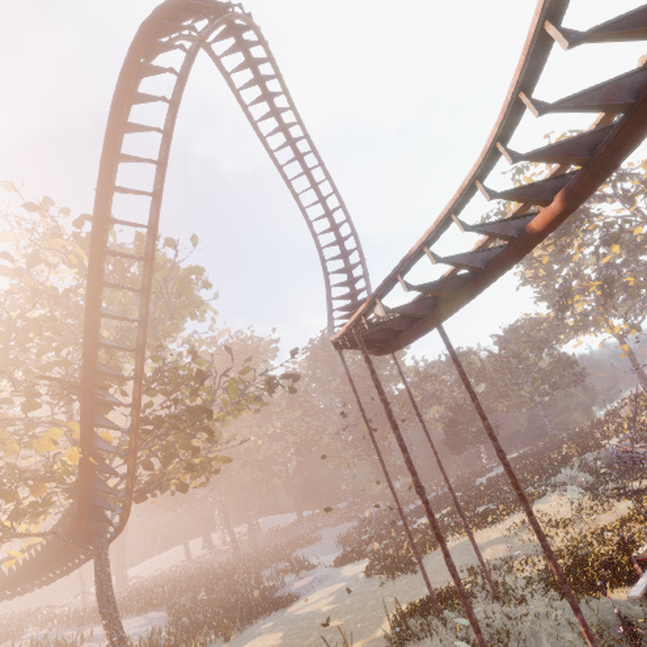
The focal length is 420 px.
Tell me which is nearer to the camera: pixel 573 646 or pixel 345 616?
pixel 573 646

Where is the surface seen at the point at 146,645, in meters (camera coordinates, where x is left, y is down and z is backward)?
(9.58, 17.54, -24.41)

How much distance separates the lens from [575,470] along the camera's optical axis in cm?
3120

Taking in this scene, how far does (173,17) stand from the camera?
13.1 meters

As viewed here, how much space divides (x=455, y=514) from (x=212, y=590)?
2160 centimetres

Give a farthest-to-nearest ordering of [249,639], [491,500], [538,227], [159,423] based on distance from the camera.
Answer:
[491,500]
[249,639]
[159,423]
[538,227]

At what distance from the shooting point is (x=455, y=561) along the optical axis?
72.3ft

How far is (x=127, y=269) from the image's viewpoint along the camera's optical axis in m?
17.6

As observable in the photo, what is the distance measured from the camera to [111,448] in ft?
46.1

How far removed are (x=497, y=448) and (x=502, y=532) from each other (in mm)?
17932

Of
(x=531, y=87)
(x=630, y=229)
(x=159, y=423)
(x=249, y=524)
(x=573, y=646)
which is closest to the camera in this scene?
(x=531, y=87)

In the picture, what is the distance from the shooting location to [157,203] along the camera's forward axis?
39.7ft

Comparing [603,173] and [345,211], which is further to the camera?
[345,211]

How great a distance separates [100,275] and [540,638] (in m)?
16.4

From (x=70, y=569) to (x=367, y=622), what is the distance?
14362 mm

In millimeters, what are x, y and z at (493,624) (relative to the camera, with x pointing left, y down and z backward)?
(-5475, 9567, -13391)

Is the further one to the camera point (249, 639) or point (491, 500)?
point (491, 500)

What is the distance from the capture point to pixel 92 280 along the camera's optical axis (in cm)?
1218

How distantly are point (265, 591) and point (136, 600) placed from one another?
13.7 m

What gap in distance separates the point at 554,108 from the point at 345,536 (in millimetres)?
48854

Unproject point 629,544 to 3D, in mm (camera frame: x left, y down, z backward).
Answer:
(-11678, 8357, -15449)

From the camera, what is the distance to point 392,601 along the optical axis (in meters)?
19.4

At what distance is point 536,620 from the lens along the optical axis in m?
12.7
